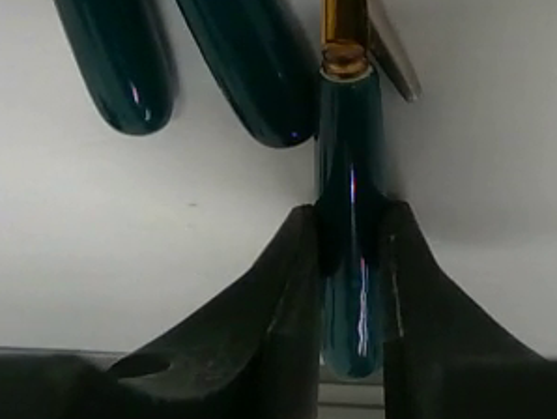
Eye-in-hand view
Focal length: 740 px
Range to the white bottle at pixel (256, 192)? not in this picture
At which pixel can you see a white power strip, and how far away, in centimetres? not visible
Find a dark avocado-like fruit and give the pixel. not visible
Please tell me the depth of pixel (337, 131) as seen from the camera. around 12.3cm
